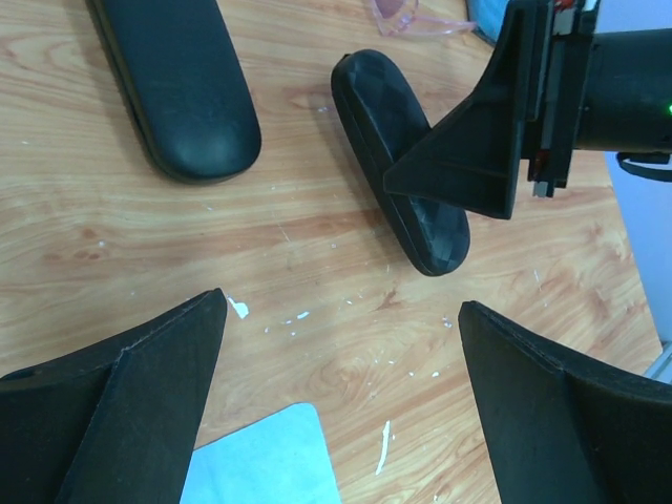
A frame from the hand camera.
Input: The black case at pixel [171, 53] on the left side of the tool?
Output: yes
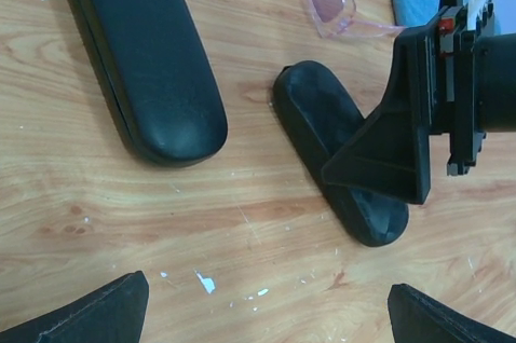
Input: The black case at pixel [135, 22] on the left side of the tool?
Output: yes
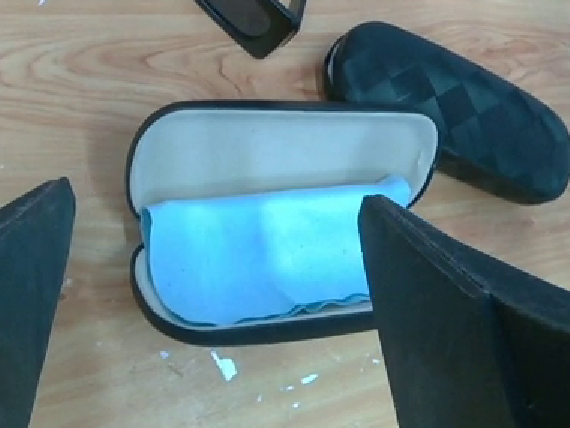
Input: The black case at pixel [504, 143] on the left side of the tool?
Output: no
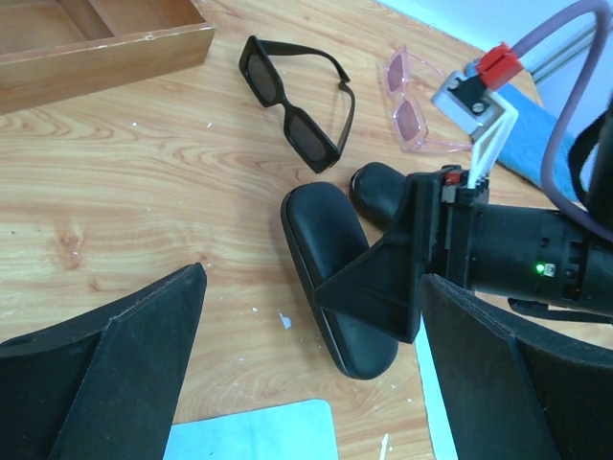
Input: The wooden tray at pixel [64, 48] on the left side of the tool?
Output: yes
